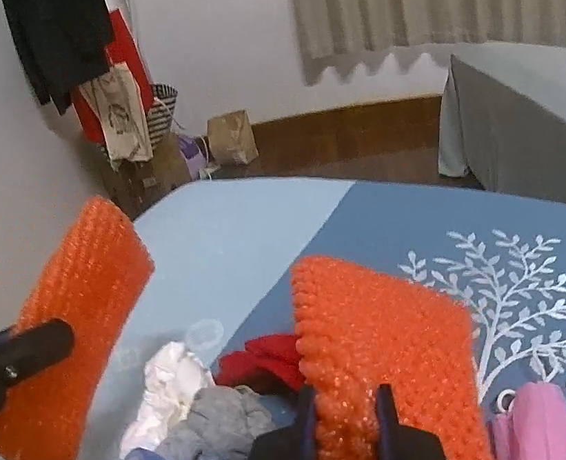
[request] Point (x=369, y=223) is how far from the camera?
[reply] Close to 37.7 centimetres.
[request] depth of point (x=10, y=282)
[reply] Close to 113.4 centimetres.
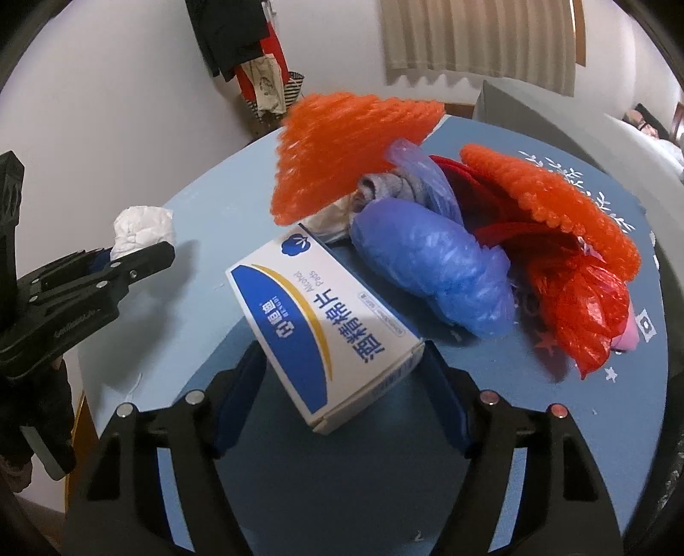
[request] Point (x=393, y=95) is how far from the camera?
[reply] Close to 162.6 centimetres.
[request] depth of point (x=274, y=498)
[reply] Close to 8.9 centimetres.
